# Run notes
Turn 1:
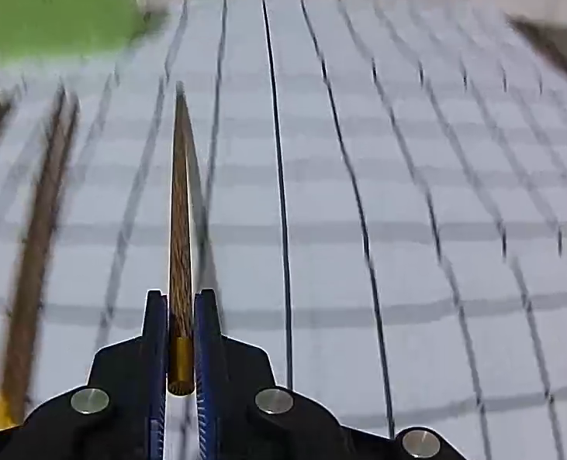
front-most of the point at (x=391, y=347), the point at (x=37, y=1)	The point at (x=391, y=347)
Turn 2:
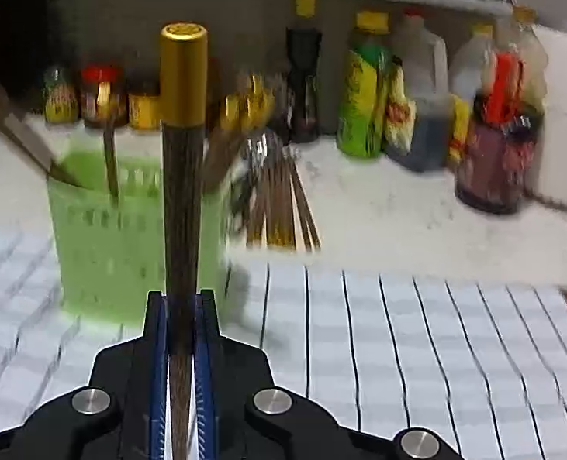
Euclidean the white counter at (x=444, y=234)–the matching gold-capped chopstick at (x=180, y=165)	577 millimetres
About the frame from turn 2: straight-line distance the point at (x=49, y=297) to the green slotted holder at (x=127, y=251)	122 millimetres
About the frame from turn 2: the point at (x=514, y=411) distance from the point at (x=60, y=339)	391 millimetres
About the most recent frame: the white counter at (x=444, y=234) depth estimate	608 millimetres
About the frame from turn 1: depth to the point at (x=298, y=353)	198 millimetres
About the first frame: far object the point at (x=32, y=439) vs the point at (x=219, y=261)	The point at (x=219, y=261)
